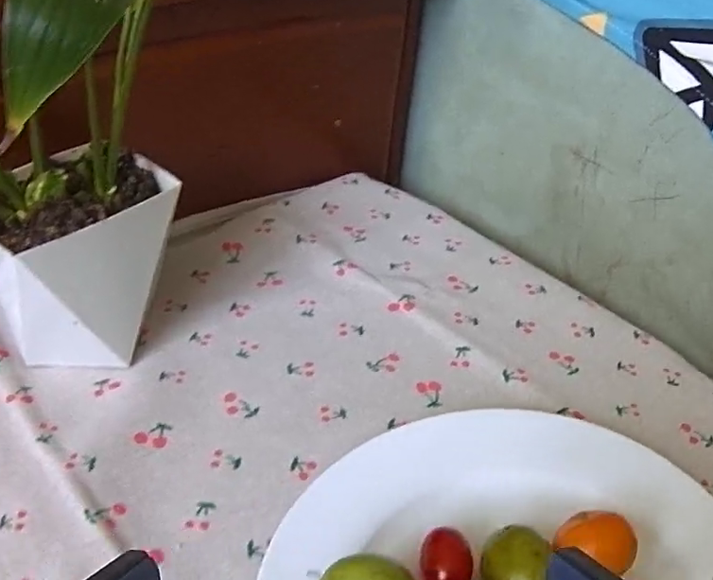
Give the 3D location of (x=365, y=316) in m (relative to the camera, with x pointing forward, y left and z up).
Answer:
(0.374, -0.005, -0.014)

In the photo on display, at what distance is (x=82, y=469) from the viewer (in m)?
0.272

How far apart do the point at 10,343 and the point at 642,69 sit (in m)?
0.376

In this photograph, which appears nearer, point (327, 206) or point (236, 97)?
point (236, 97)

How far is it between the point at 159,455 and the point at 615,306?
0.297 metres

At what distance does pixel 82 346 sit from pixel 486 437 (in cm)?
19.0

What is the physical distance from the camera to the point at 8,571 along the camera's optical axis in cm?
23.1

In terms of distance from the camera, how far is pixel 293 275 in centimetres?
40.2

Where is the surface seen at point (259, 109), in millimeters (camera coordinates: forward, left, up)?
(425, 59, 112)

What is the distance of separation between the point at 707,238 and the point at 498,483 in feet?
0.656

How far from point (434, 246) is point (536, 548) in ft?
0.768

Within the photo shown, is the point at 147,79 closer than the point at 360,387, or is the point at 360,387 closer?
the point at 360,387

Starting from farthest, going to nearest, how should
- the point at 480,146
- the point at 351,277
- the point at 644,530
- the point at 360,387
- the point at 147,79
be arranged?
1. the point at 480,146
2. the point at 351,277
3. the point at 147,79
4. the point at 360,387
5. the point at 644,530

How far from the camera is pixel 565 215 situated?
1.458 feet

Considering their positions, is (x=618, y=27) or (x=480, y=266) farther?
(x=480, y=266)

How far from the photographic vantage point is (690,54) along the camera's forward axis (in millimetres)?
337

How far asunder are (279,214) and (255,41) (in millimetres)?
113

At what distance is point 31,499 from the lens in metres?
0.259

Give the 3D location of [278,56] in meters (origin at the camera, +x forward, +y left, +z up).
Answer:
(0.410, 0.046, 0.142)

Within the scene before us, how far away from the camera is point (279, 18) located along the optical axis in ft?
1.296

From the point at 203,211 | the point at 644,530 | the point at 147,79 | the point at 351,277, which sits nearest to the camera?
the point at 644,530

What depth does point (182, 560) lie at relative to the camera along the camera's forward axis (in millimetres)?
247

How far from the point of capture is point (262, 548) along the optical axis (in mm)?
255
